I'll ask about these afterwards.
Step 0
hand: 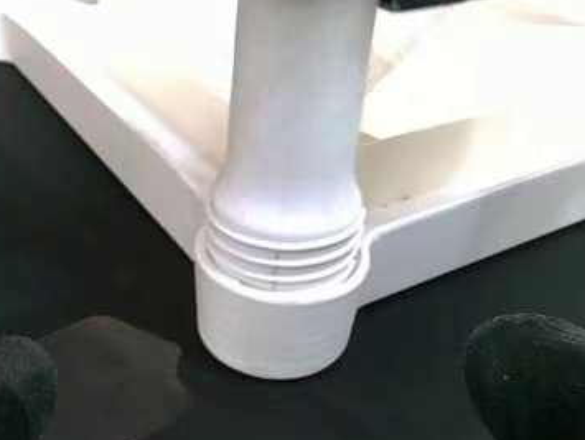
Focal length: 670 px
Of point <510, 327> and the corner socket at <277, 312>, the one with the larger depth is the corner socket at <277, 312>.
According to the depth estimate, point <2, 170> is 302 millimeters from the camera.
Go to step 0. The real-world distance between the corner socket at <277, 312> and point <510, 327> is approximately 103 millimeters.
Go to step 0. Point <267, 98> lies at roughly 167 millimeters from the camera.
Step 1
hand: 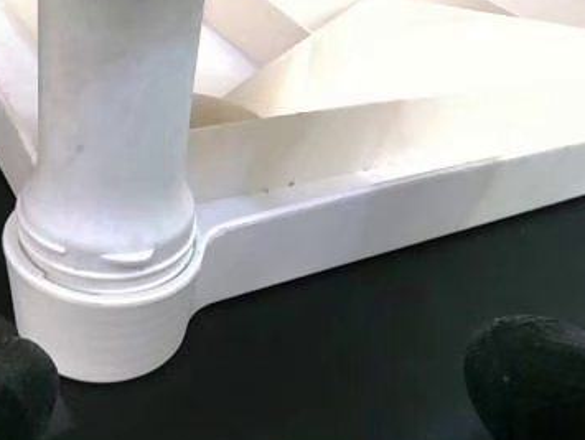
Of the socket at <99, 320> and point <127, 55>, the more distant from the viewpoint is the socket at <99, 320>.
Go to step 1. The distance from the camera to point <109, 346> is 180 millimeters.
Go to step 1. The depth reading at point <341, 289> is 247 millimeters.
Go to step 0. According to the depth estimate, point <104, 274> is 247 millimeters from the camera.
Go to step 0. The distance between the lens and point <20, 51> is 372 millimeters.
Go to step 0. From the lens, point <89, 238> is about 265 millimeters away.
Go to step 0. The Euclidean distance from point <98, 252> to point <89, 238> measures 11 millimeters.
